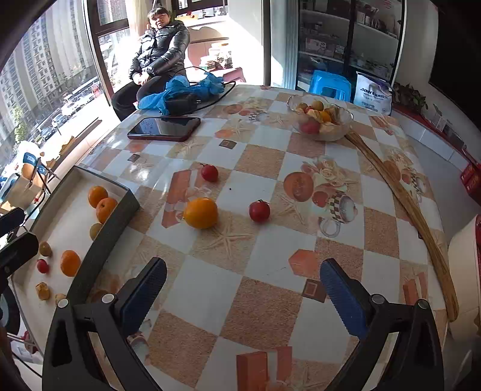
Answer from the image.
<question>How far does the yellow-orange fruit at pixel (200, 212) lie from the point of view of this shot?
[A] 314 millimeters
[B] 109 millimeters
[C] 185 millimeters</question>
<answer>[C] 185 millimeters</answer>
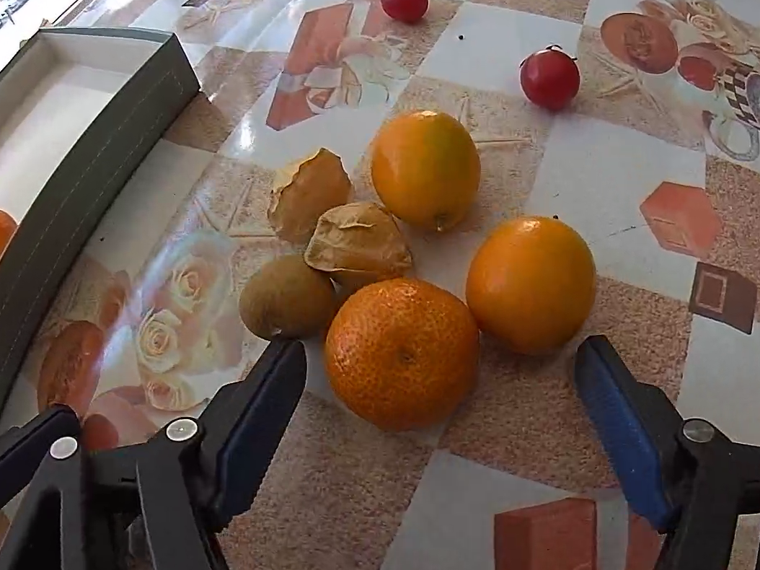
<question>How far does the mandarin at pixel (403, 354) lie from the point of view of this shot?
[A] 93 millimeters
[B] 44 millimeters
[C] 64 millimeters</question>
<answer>[A] 93 millimeters</answer>
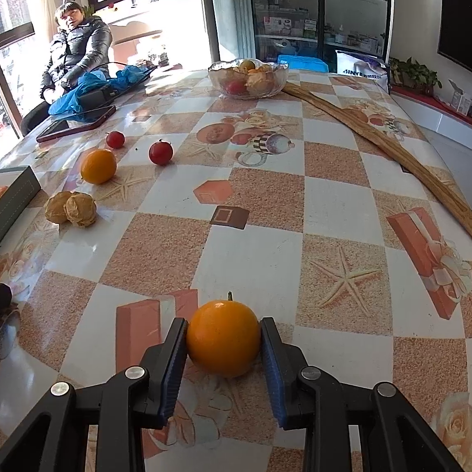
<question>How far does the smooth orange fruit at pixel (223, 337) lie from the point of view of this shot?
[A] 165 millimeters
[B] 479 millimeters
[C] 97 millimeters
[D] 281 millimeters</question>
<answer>[C] 97 millimeters</answer>
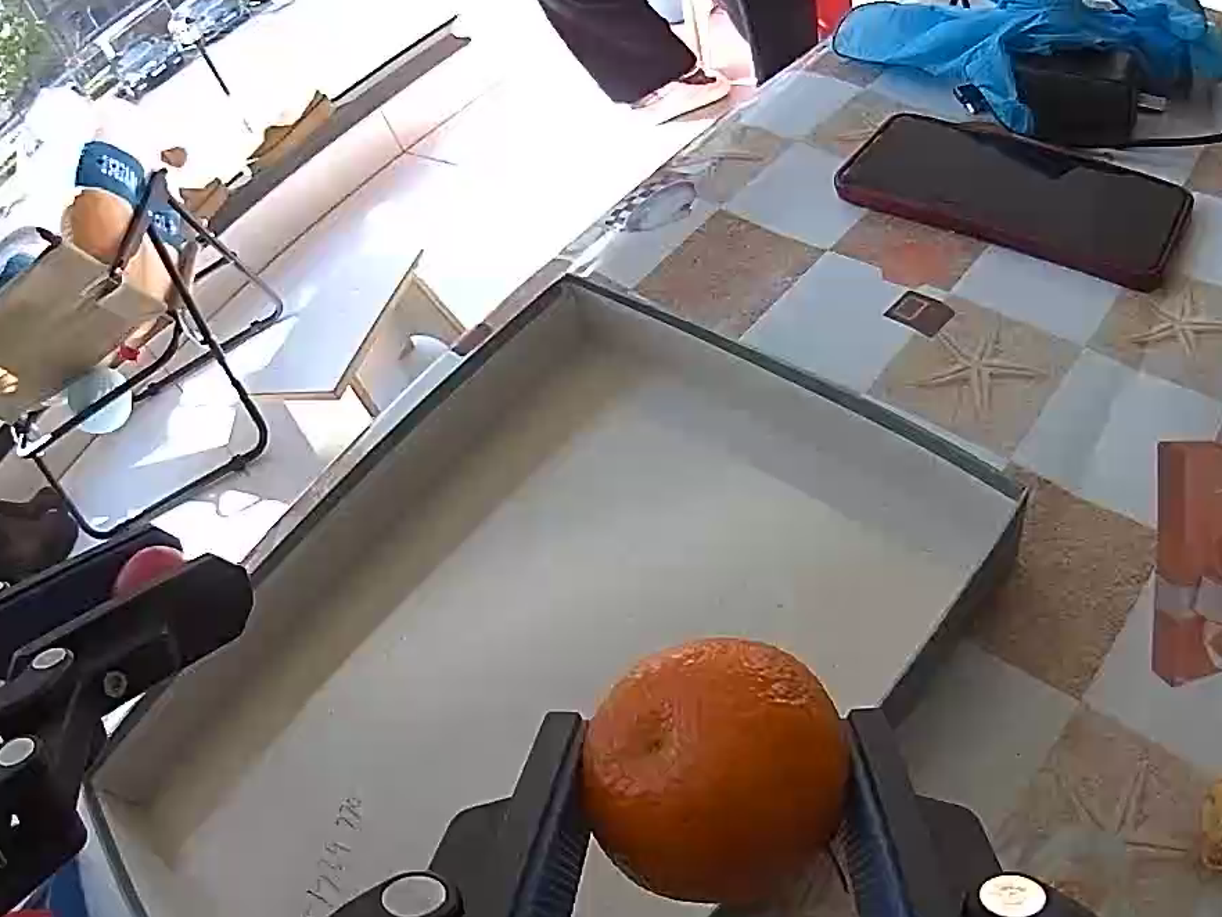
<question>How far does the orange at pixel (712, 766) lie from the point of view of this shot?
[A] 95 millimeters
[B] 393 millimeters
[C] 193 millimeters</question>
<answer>[A] 95 millimeters</answer>
